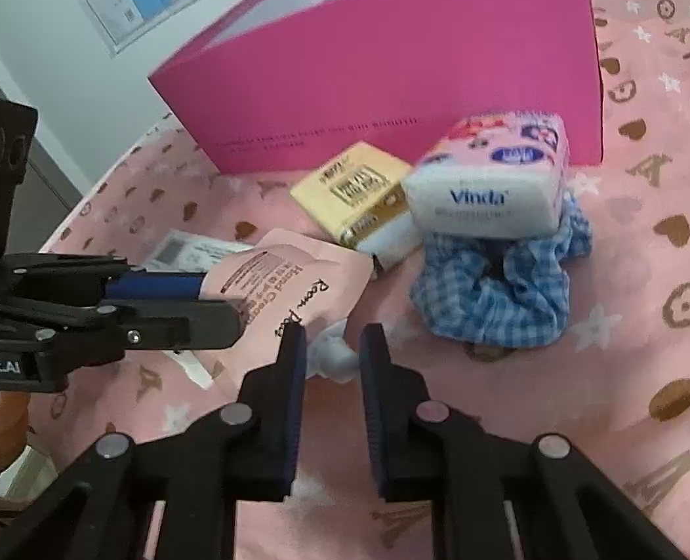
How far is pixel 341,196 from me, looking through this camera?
Roughly 18.9 centimetres.
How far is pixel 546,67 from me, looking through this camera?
Roughly 13.4 centimetres.
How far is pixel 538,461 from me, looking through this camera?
Roughly 6.6 centimetres.
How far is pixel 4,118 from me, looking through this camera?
Roughly 11.6 centimetres.
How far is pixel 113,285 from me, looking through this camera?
Roughly 14.6 centimetres.
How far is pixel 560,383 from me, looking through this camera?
Roughly 11.1 centimetres.
